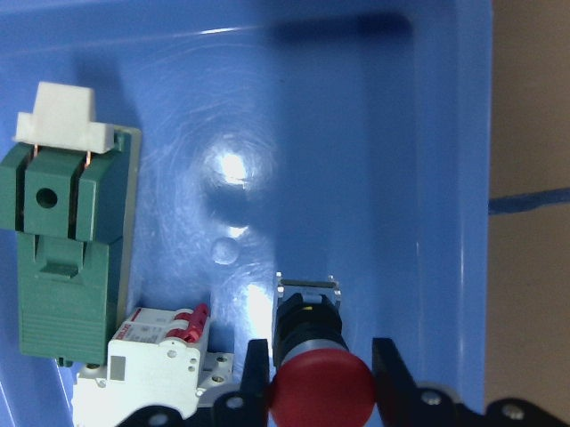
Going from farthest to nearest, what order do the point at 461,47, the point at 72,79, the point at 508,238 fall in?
the point at 508,238
the point at 72,79
the point at 461,47

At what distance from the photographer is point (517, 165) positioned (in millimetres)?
223

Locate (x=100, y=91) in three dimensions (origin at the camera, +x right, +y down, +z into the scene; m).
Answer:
(-0.092, -0.061, 0.203)

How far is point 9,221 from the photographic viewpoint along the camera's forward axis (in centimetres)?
17.3

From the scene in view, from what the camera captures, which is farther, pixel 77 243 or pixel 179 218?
pixel 179 218

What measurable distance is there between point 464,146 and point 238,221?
119 millimetres

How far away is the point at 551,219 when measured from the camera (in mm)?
232

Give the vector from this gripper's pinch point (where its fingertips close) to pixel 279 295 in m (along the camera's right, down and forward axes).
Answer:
(-0.016, -0.023, 0.017)

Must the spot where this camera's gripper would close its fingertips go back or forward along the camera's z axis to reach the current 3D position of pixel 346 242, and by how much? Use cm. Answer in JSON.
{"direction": "forward", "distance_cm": 6.7}

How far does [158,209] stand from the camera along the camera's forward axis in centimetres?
21.9

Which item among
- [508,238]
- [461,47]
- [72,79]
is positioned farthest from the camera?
[508,238]

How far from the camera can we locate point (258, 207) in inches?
8.72

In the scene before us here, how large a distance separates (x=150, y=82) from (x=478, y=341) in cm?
21.5

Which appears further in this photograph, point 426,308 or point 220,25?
point 426,308

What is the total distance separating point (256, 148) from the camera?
0.700 feet

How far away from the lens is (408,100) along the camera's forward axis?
0.209 metres

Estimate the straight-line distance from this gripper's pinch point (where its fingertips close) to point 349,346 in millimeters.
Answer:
89

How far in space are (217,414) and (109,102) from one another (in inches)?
6.32

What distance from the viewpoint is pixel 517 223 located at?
232 mm

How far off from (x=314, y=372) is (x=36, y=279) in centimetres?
14.1

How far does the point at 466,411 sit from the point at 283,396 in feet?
0.171

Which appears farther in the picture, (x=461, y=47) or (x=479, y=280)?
(x=479, y=280)

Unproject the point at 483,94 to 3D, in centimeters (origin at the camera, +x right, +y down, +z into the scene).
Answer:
(8.8, -5.4, 18.5)

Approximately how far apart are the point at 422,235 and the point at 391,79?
0.084 meters

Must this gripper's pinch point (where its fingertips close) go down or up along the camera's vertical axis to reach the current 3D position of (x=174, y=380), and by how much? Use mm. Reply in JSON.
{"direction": "down", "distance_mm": 25}

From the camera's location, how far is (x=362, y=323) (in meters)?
0.240

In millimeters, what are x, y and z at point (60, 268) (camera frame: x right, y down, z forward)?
(-105, 24, 190)
